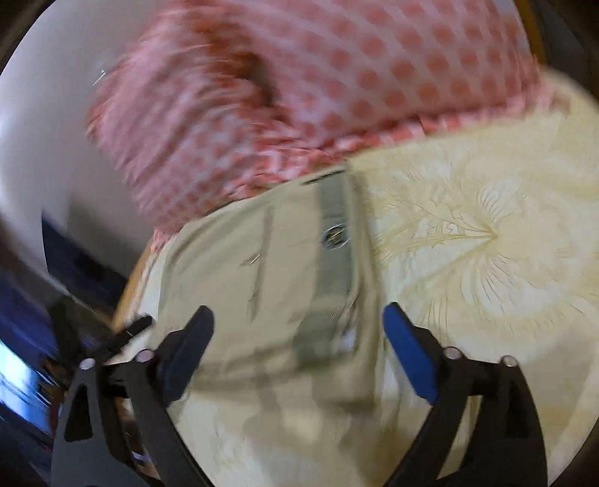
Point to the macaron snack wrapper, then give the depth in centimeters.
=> no macaron snack wrapper visible
What's the camera-distance offset of the point at 314,114 beyond the point at 264,305 in centimeters?
=> 8.4 centimetres
Any yellow patterned bedsheet in view? (Y/N)
=> Y
